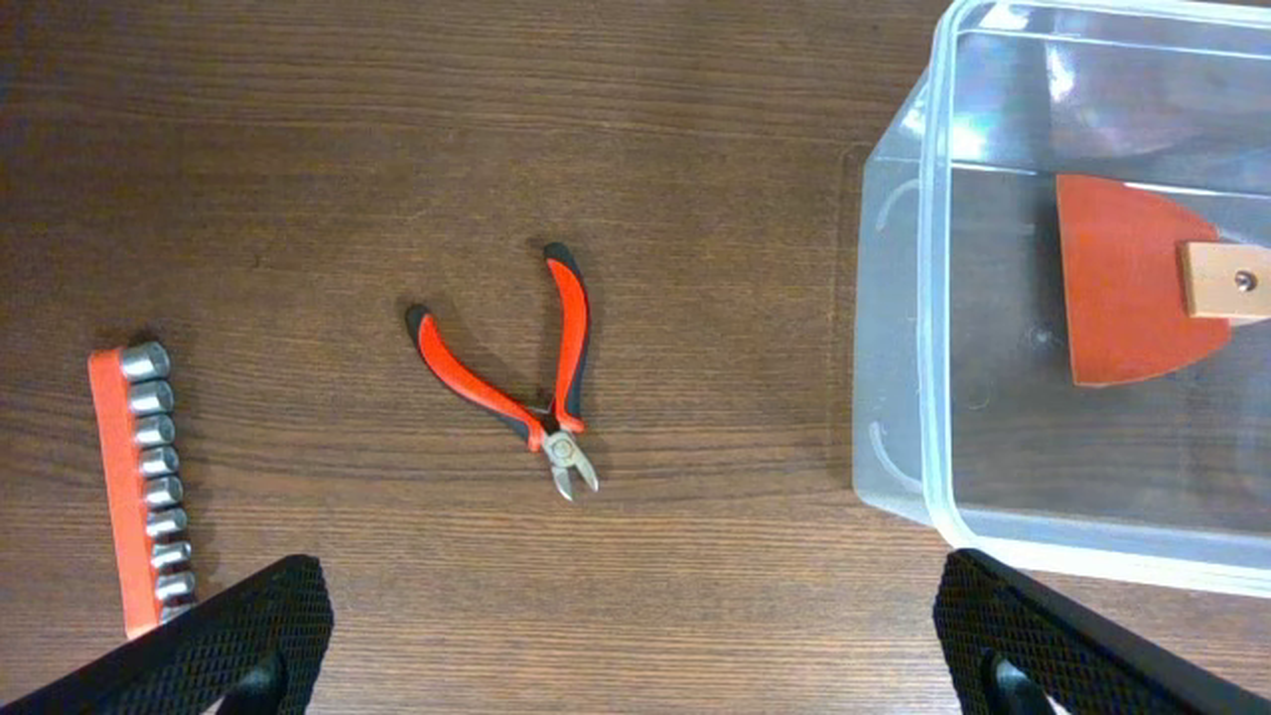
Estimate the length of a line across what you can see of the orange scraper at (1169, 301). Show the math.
True size ≈ 8.2 cm
Opposite edges: (1161, 197), (1175, 369)
Size in pixels = √((1175 - 1161)² + (369 - 197)²) = 173 px
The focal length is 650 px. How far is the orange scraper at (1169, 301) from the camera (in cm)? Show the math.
Distance = focal length · true size / size in pixels = 650 · 8.2 / 173 = 30.8 cm
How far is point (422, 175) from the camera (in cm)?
30.0
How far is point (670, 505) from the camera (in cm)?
27.7
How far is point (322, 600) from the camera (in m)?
0.10
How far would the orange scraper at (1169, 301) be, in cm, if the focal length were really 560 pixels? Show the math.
Distance = focal length · true size / size in pixels = 560 · 8.2 / 173 = 26.5 cm
